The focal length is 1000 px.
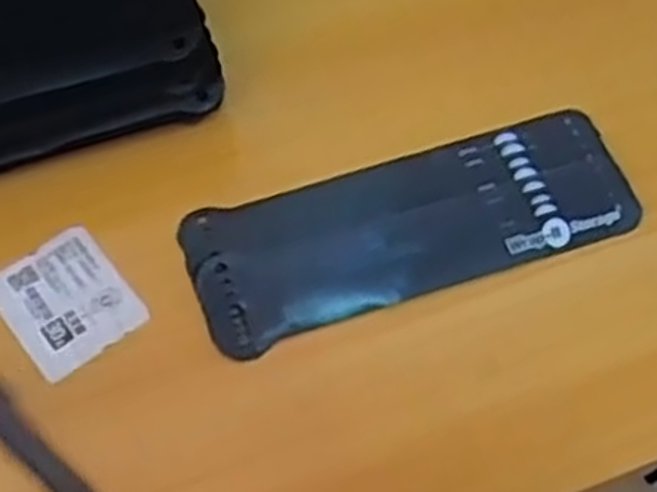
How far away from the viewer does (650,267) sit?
463 mm

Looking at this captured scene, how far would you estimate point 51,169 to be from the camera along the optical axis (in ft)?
1.55

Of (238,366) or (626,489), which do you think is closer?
(238,366)

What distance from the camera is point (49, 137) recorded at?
1.523 feet

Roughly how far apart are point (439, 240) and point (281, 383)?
0.09 m

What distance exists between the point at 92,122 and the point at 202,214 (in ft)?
0.22

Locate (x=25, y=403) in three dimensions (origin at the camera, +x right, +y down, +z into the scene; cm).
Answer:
(-12.2, 6.4, 41.6)

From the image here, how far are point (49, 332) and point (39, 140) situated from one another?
3.59 inches

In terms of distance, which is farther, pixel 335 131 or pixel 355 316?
pixel 335 131

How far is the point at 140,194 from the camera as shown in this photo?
0.46 metres

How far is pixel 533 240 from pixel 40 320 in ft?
0.71

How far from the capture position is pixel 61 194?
0.47 m

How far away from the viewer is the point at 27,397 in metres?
0.42

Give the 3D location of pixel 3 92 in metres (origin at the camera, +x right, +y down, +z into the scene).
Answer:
(-0.141, -0.067, 0.445)

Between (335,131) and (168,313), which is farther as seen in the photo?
(335,131)

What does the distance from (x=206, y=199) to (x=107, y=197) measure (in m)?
0.05

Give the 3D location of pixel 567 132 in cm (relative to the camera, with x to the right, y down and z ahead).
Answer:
(11.4, -5.4, 46.9)

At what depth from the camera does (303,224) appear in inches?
17.77

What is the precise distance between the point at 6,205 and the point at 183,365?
0.381 ft

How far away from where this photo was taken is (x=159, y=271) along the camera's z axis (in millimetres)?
441

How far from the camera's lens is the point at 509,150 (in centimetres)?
46.5
